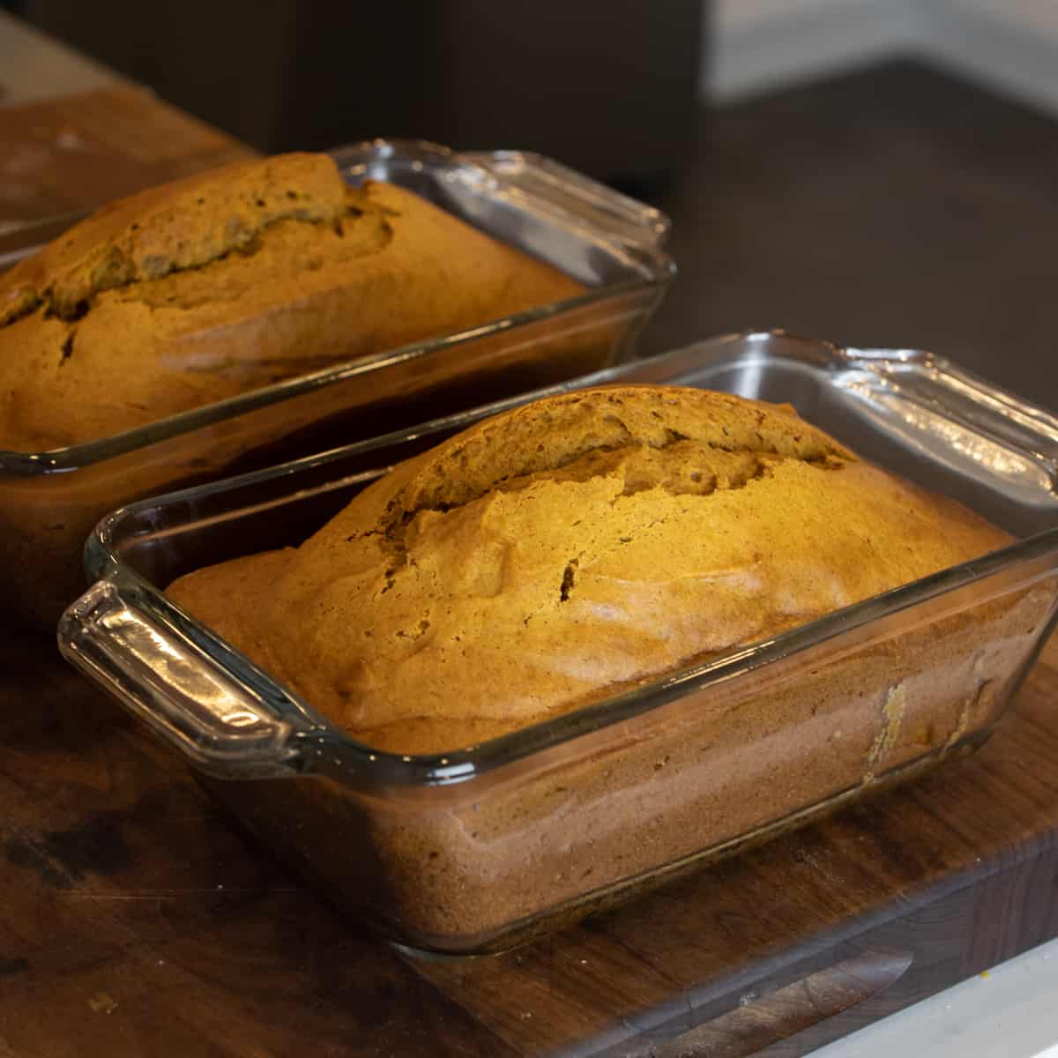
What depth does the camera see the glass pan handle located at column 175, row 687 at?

24.0 in

